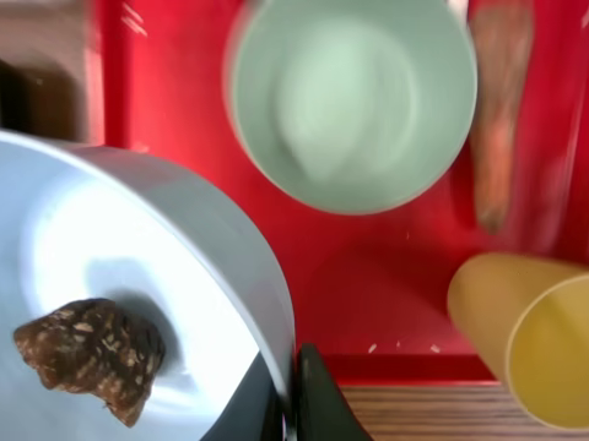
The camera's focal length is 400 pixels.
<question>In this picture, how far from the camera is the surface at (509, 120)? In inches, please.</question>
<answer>8.6 inches</answer>
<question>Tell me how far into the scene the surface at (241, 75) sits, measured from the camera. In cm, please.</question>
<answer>19.9 centimetres</answer>
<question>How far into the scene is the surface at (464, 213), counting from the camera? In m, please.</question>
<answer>0.247 metres</answer>
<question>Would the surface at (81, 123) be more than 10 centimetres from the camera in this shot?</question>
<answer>yes</answer>
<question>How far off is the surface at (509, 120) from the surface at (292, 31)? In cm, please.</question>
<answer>12.8 centimetres</answer>
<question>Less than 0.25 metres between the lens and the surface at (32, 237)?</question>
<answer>yes</answer>
